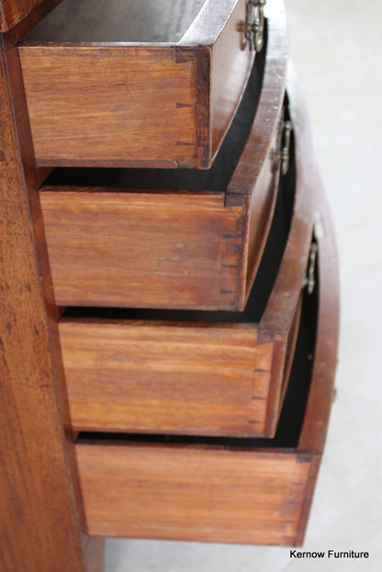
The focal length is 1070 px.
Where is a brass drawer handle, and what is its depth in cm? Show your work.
Pixel: (286, 146)
Edges: (283, 173), (287, 121)
Apparent span = √((287 - 283)² + (173 - 121)²) = 52 px
Real span ≈ 8.0 cm
Depth = focal length × real span / apparent span = 1070 × 8.0 / 52 = 164.6 cm
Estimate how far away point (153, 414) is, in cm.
144.8
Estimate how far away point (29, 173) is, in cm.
124.8
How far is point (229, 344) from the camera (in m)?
1.376
